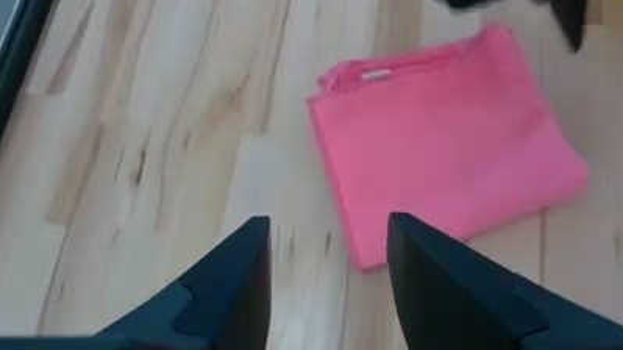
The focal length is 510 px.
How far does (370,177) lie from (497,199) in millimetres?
84

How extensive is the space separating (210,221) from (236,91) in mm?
110

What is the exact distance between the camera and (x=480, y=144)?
354 mm

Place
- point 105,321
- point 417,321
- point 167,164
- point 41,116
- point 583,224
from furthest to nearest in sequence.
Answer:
point 41,116
point 167,164
point 105,321
point 583,224
point 417,321

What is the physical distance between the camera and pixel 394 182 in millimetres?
357

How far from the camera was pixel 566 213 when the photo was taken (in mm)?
343

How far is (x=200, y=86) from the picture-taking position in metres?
0.42

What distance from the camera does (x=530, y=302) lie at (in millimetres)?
69

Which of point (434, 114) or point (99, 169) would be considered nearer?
point (434, 114)

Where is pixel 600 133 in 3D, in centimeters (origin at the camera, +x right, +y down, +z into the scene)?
(19.6, -2.9, 35.5)

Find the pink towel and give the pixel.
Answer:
(447, 144)

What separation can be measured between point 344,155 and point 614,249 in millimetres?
181

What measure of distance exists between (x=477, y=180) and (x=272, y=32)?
0.21m

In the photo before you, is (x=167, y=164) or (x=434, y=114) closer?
(x=434, y=114)

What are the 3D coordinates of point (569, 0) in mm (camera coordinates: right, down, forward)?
(134, -91, 266)

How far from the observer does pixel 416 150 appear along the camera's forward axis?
1.182ft

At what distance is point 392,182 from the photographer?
14.07 inches

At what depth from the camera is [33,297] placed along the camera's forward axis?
1.262 feet
